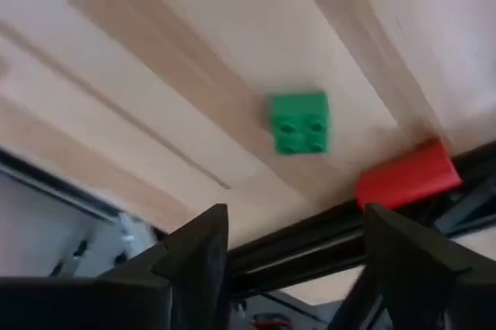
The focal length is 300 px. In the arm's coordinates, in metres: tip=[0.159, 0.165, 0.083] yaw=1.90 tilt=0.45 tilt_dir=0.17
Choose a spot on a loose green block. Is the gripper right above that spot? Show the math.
Loose green block: pixel (299, 124)
Spot straight below the gripper: (294, 86)
Gap right in the picture ≈ 0.005 m
Gap up in the picture ≈ -0.014 m
Picture right, in the arm's axes = (cos(yaw), sin(yaw)) = (cos(1.90), sin(1.90)) = (-0.323, 0.946)
Picture up, in the arm's axes = (-sin(yaw), cos(yaw)) = (-0.946, -0.323)
Move = gap right × picture right + gap up × picture up = 0.005 × (-0.323, 0.946) + (-0.014) × (-0.946, -0.323) = (0.012, 0.009) m
Target = tip + move = (0.159, 0.165) + (0.012, 0.009) = (0.171, 0.174) m
Distance to move = √(0.012² + 0.009²) = 0.015 m
Lined up (within 0.02 m)? 0.015 < 0.02, so yes
